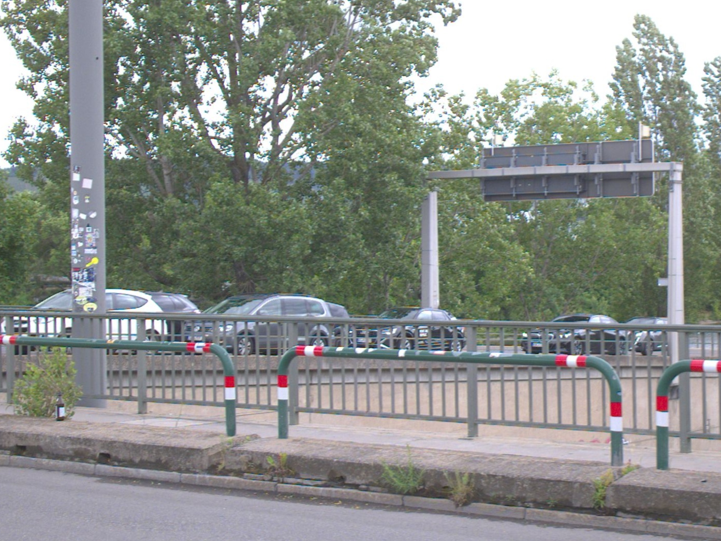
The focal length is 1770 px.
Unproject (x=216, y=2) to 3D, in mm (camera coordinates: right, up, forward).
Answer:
(-5075, 9370, 62487)

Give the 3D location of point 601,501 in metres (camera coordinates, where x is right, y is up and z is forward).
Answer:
(1.49, -1.42, 10.93)

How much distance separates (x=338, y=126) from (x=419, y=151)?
5.53 m

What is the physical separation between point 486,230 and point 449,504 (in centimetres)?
6408

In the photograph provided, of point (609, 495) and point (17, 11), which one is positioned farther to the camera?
point (17, 11)

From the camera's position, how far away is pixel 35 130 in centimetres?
6635

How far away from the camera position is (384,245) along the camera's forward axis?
6594 centimetres

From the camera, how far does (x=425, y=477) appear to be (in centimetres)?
1185

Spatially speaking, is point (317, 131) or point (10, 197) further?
point (317, 131)

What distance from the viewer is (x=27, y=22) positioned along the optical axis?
6310 cm

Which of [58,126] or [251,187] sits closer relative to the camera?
[251,187]

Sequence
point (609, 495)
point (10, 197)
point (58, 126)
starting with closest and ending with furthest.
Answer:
1. point (609, 495)
2. point (10, 197)
3. point (58, 126)

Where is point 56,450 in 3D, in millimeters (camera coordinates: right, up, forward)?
(-2461, -1448, 14448)

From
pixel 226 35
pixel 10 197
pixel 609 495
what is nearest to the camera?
pixel 609 495

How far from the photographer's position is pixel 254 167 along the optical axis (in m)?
69.3

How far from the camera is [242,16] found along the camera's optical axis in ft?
205

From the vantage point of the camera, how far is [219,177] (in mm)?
66608

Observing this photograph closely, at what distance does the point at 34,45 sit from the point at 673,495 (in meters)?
54.8

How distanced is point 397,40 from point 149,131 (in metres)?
9.93

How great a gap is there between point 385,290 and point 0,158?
24305 mm

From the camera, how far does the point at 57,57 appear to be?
62.8m

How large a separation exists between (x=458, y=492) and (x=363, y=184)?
53.6m

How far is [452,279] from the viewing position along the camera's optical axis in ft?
222
